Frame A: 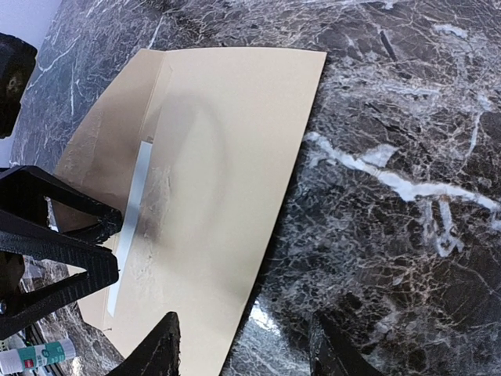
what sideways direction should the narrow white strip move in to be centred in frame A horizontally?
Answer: Right
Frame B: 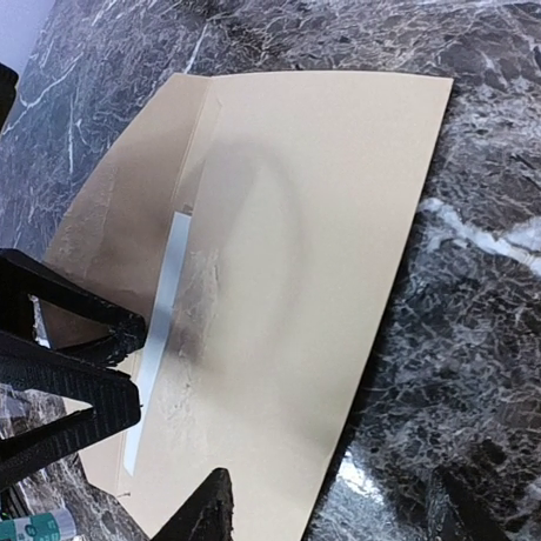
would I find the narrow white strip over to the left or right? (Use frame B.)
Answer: Left
